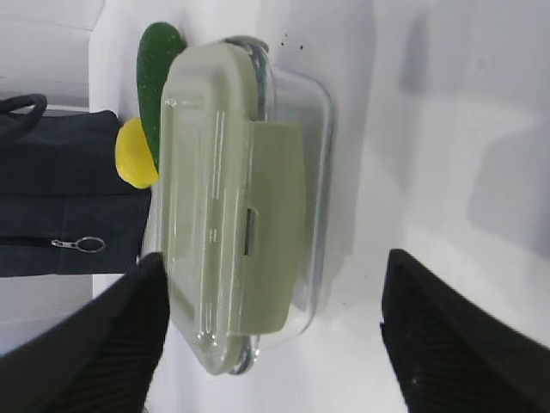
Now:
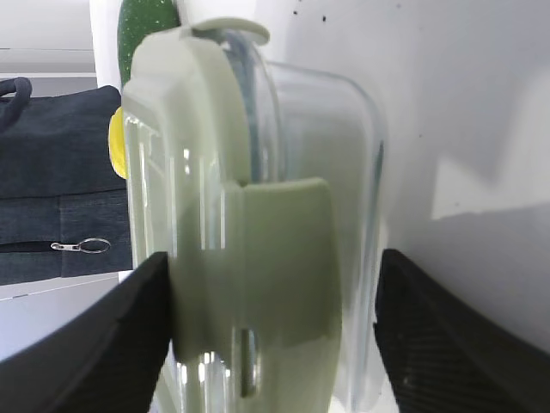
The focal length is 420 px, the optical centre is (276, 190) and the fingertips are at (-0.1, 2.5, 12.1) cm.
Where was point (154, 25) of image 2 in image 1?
[166, 55]
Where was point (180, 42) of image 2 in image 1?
[220, 45]
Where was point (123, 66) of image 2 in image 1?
[140, 85]
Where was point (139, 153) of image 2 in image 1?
[173, 130]
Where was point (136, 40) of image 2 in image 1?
[152, 64]
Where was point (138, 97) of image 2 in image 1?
[180, 86]
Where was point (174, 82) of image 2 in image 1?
[216, 68]
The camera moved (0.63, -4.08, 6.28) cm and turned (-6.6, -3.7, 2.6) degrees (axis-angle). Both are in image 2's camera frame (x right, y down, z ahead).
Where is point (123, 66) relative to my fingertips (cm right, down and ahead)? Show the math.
Match in image 1: (140, 85)
Lens distortion: small
Corrected for the turn = (140, 85) rotated by (6.6, 3.7, -2.6) degrees = (159, 40)
Shift in x = 159 − 123 = 36 px
Pixels from centre = 159 − 276 = -117 px
Depth = (focal length × move right − pixels from centre × move ahead) / shift = (420 × 0.63 − (-117) × 6.28) / 36 = (264.6 − (-734.76)) / 36 = 999.36 / 36 = 27.8 cm
Right of the camera = (x − centre x) × depth / focal length = (123 − 276) × 27.8 / 420 = -10.1 cm
Down from the camera = (y − centre y) × depth / focal length = (66 − 190) × 27.8 / 420 = -8.2 cm
From the fingertips = (right, down, depth) − fingertips = (-10.1, -8.2, 27.8) − (-0.1, 2.5, 12.1) = (-10.0, -10.7, 15.7) cm
Would closing now pinch that exact spot? no
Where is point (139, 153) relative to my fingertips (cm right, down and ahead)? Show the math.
Match in image 1: (173, 130)
Lens distortion: small
Corrected for the turn = (173, 130) rotated by (6.6, 3.7, -2.6) degrees = (196, 85)
Shift in y = 85 − 153 = -68 px
Pixels from centre = 85 − 190 = -105 px
Depth = (focal length × move down − pixels from centre × move ahead) / shift = (420 × (-4.08) − (-105) × 6.28) / (-68) = (-1713.6 − (-659.4)) / (-68) = -1054.2 / (-68) = 15.5 cm
Right of the camera = (x − centre x) × depth / focal length = (139 − 276) × 15.5 / 420 = -5.1 cm
Down from the camera = (y − centre y) × depth / focal length = (153 − 190) × 15.5 / 420 = -1.4 cm
From the fingertips = (right, down, depth) − fingertips = (-5.1, -1.4, 15.5) − (-0.1, 2.5, 12.1) = (-5.0, -3.9, 3.4) cm
Would closing now pinch that exact spot? no
